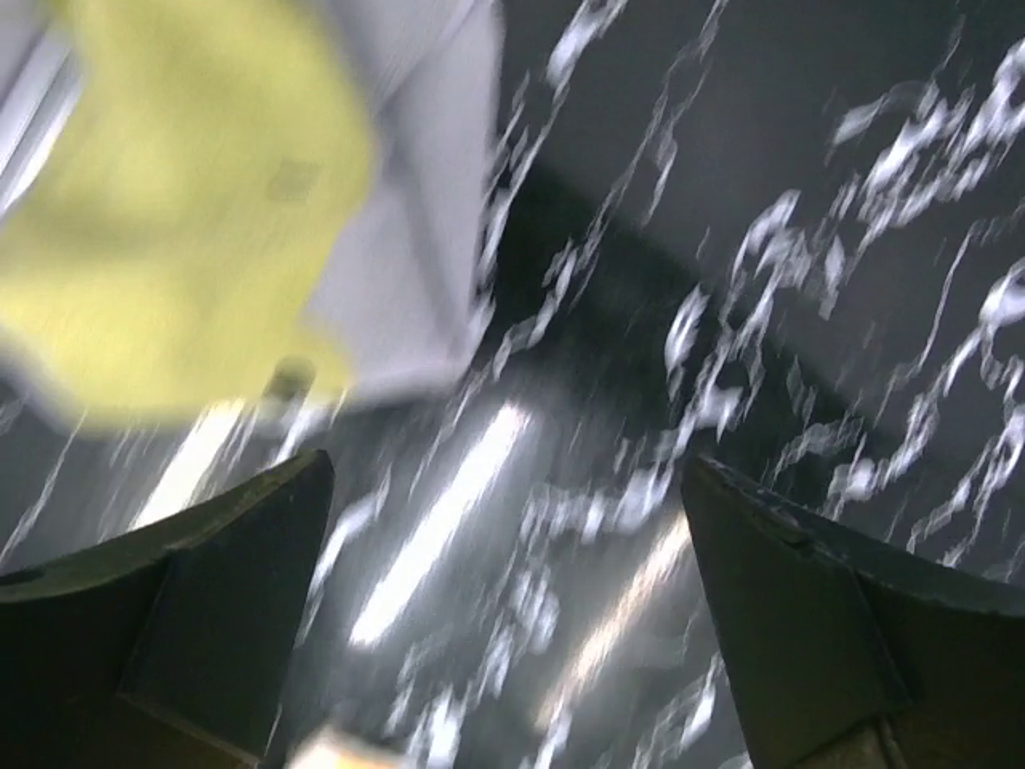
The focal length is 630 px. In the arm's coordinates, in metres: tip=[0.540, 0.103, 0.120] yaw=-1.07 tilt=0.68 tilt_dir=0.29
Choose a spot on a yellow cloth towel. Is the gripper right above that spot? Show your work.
Yellow cloth towel: at (176, 225)
Going straight down, the gripper lands at: (464, 386)
Error right in the image ≈ -0.090 m
Error up in the image ≈ 0.058 m
Image right, in the arm's axes = (cos(yaw), sin(yaw)) = (cos(-1.07), sin(-1.07)) = (0.480, -0.877)
Image up, in the arm's axes = (-sin(yaw), cos(yaw)) = (0.877, 0.480)
Move = error right * image right + error up * image up = -0.090 * (0.480, -0.877) + 0.058 * (0.877, 0.480) = (0.008, 0.107) m
Target = tip + move = (0.540, 0.103) + (0.008, 0.107) = (0.548, 0.210) m
Distance to move = sqrt(0.008^2 + 0.107^2) = 0.107 m
Lined up (within 0.02 m)? 0.107 >= 0.02, so no
